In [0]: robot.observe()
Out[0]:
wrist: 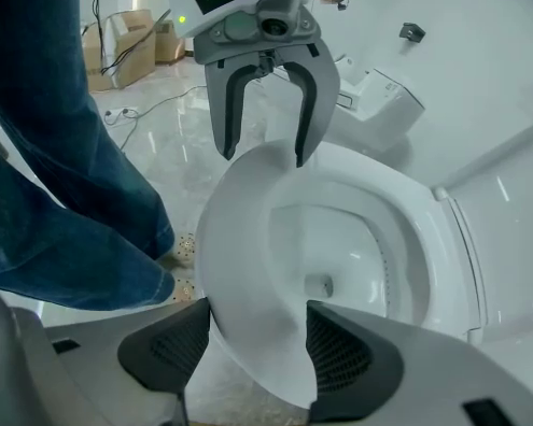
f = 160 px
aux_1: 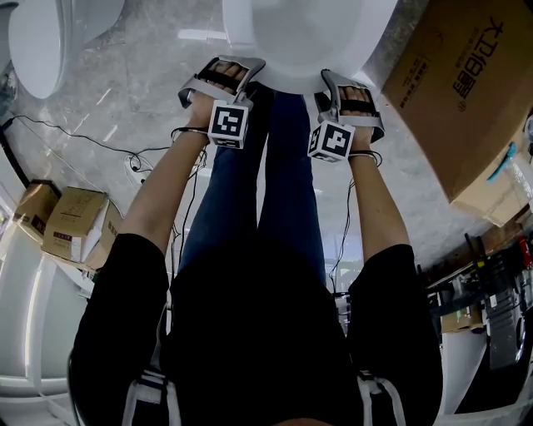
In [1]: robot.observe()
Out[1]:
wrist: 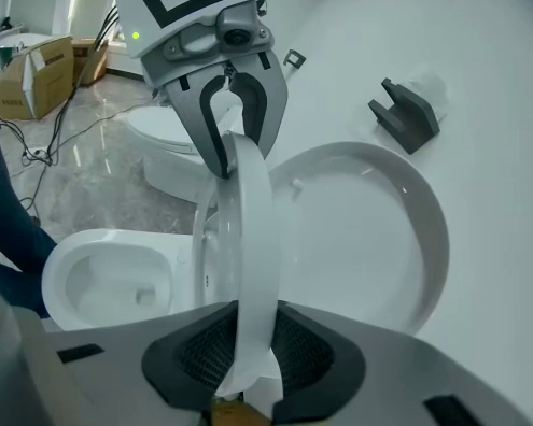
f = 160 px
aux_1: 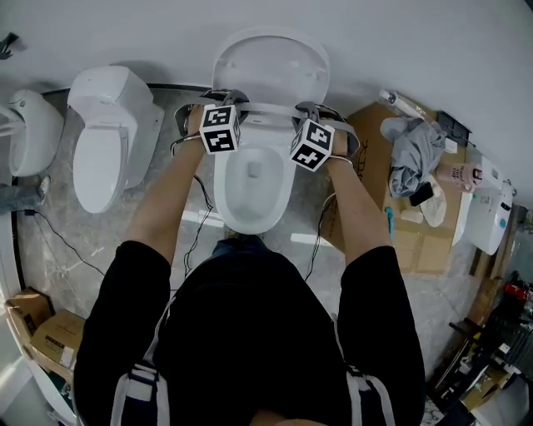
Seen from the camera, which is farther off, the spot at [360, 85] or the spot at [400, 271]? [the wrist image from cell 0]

the spot at [360, 85]

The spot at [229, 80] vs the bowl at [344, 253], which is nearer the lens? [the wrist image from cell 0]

the spot at [229, 80]

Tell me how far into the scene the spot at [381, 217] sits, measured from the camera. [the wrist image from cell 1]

197 mm

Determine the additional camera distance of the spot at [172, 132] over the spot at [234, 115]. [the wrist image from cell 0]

623 mm

